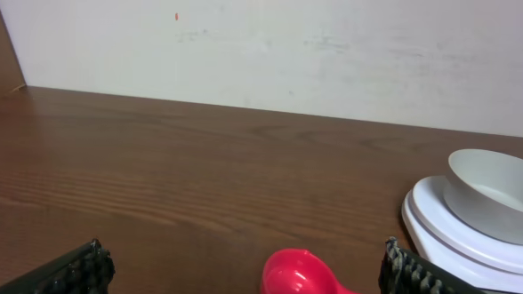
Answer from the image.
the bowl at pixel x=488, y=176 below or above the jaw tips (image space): above
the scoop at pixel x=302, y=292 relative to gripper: right by 4.8 cm, down by 14.2 cm, forward by 10.4 cm
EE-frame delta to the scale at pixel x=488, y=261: right by 22.1 cm, down by 12.7 cm, forward by 12.5 cm
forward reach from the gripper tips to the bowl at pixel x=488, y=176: 21.4 cm
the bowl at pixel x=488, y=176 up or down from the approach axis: down
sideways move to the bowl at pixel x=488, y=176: right by 27.4 cm
